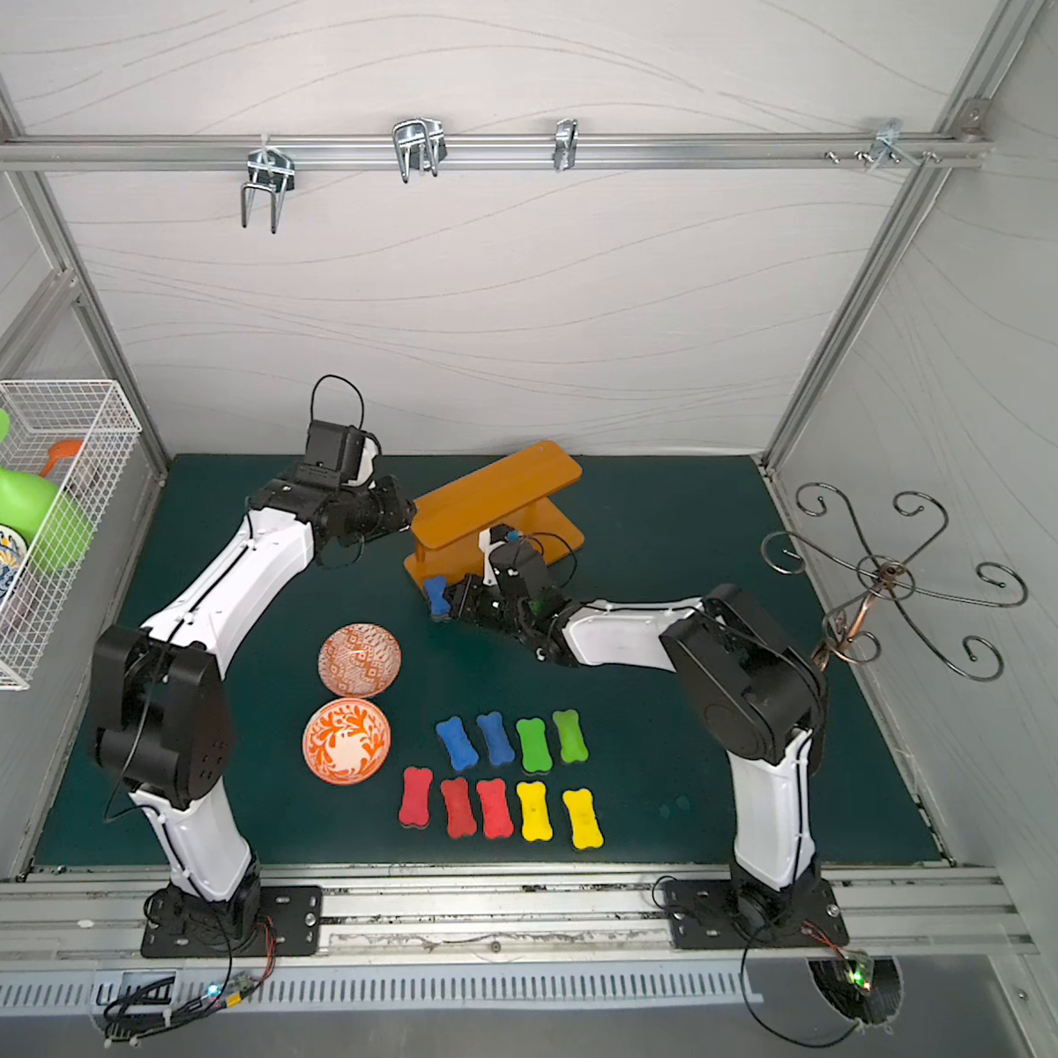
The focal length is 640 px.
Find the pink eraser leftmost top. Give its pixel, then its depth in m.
(415, 809), 0.822 m
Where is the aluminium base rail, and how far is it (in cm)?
(63, 922), 77.0 cm
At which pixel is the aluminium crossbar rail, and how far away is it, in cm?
(406, 148), 77.9 cm
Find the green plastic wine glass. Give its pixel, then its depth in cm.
(33, 513), 64.2 cm
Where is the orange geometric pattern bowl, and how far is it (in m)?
(357, 659), 0.959 m
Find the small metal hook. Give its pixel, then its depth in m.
(563, 153), 0.792 m
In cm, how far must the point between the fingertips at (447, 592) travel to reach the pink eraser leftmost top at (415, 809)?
30.8
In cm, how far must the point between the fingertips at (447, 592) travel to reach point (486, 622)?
12.2
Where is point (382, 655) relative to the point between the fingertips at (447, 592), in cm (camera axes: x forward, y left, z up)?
-2.8, 9.7, -9.0
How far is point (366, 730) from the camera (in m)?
0.883
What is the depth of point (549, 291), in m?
1.004
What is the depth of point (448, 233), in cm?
93.7
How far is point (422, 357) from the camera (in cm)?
111.0
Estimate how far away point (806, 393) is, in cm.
112.7
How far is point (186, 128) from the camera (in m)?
0.821
